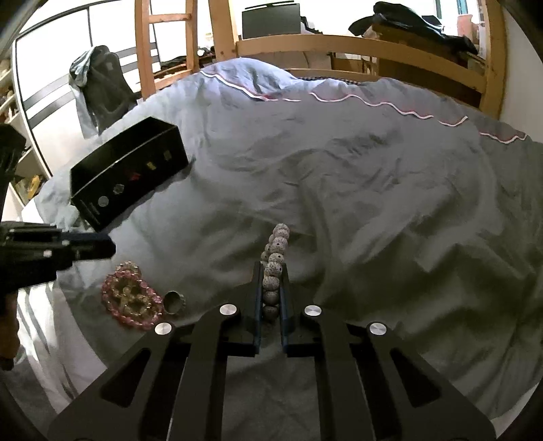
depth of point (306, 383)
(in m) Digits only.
0.093
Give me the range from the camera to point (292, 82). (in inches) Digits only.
18.1
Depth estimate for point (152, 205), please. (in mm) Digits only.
219
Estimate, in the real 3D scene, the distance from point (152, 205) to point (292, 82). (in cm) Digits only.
45.9
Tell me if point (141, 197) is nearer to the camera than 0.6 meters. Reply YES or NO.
YES
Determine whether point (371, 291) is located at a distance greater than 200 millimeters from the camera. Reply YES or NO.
NO
